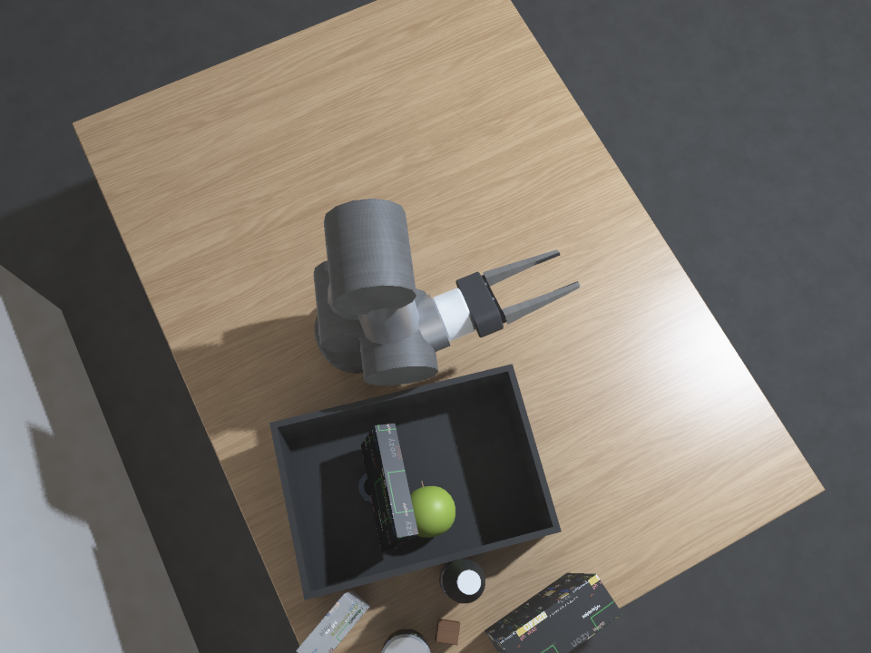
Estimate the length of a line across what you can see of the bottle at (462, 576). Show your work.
Actual size ≈ 5.8 cm
Endpoints: (462, 559), (462, 603)
Size in pixels = 603 - 559 = 44 px
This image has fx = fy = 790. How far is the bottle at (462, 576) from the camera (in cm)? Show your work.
Depth = focal length · actual size / size in pixels = 790 · 5.8 / 44 = 104.1 cm
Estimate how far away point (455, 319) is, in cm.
113.5
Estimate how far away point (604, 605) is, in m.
1.036
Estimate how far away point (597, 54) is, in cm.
234.8
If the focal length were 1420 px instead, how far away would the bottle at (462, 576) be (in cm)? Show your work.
Depth = focal length · actual size / size in pixels = 1420 · 5.8 / 44 = 187.2 cm
